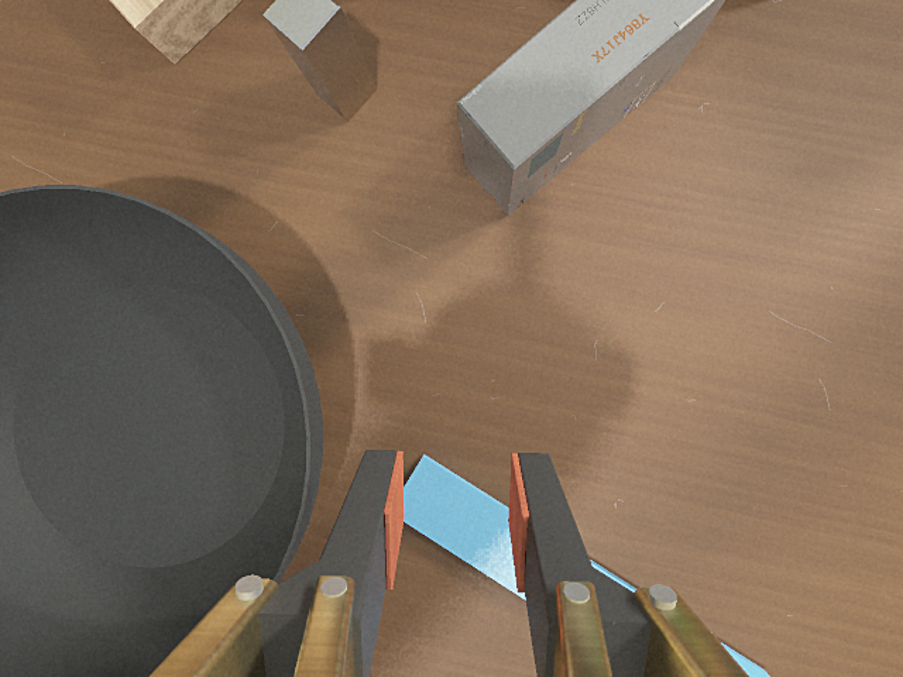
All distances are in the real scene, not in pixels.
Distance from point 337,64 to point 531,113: 81 mm
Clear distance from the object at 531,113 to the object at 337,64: 52 mm
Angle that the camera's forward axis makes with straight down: 4°
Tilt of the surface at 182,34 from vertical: 0°
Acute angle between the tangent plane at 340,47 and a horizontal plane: 90°
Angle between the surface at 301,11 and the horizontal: 0°
